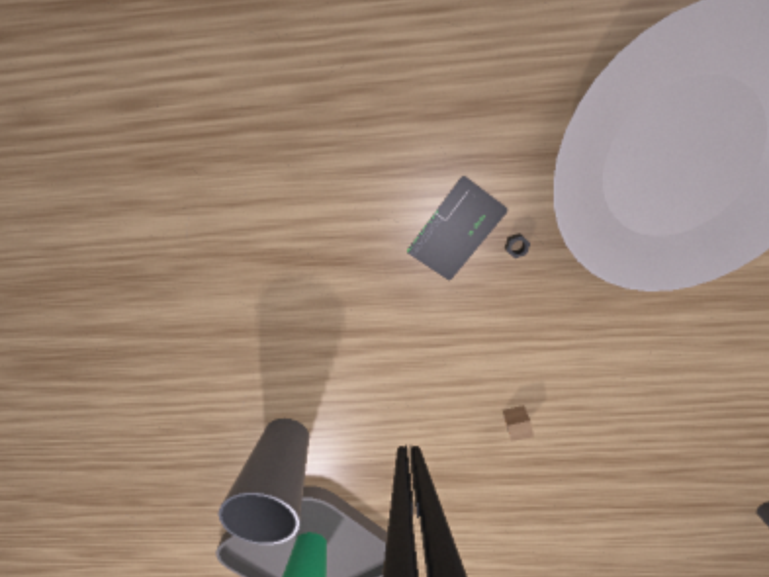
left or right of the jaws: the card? Right
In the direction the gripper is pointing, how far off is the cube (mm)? 248 millimetres
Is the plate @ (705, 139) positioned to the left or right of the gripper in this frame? Right
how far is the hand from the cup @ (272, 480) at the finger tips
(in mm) 305 millimetres
